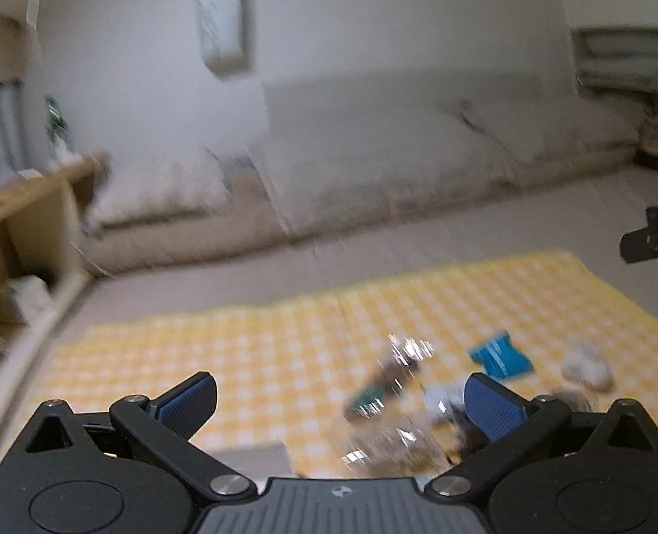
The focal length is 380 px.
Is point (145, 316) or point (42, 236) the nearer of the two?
point (145, 316)

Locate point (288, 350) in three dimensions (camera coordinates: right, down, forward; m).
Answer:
(-0.060, 0.123, 0.542)

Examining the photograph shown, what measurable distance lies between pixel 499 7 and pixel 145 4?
1.32 meters

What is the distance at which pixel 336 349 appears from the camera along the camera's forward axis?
52.9cm

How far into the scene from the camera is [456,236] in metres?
0.82

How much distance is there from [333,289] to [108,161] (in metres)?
0.96

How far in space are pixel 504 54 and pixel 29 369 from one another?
70.17 inches

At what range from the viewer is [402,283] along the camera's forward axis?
2.176ft

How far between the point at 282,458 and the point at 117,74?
1.25 meters

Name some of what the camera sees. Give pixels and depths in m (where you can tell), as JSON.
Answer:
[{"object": "grey flat box", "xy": [251, 459], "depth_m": 0.324}, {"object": "pale blanket", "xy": [392, 157], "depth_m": 0.998}, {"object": "yellow checked cloth", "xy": [291, 343], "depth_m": 0.557}, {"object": "low wooden shelf", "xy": [5, 243]}, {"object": "blue packet", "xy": [500, 356], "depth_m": 0.425}]

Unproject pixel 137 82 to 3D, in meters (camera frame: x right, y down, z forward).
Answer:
(-0.635, -0.618, 1.016)

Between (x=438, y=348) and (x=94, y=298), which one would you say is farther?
(x=94, y=298)

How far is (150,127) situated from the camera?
109.1cm

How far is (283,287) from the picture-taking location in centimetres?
72.6

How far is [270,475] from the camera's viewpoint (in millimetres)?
326

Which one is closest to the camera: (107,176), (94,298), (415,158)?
(94,298)

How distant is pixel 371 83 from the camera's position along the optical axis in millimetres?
1192

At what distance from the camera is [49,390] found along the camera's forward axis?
45.6 cm
